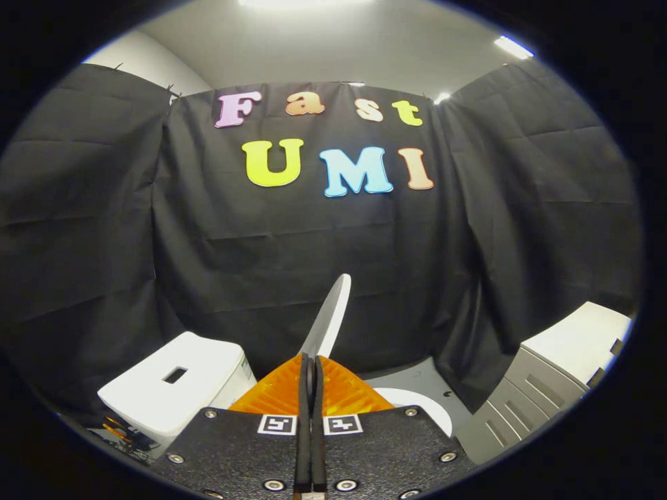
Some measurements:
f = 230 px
Query: Compute the depth of pixel column 275, row 186 in camera coordinates.
Result: around 1127 millimeters
Query: What's the depth to pixel column 282, row 192?
Result: around 1132 millimeters
Query: In this photo, does pixel column 379, row 359 lie less than 2000 millimeters from the point the shot was taken from? Answer yes or no.
Result: yes
Query: Find the depth of pixel column 459, row 121.
Result: around 1159 millimeters
Query: What's the z-distance of pixel column 350, row 173 from the camera?
Result: around 1206 millimeters
Query: What is the depth value of pixel column 272, row 212?
Result: around 1114 millimeters
Query: distance from camera to pixel column 243, row 101?
Result: around 1107 millimeters
Query: Estimate the real-world distance between pixel column 243, row 101 and pixel column 275, row 186.
Result: around 798 millimeters
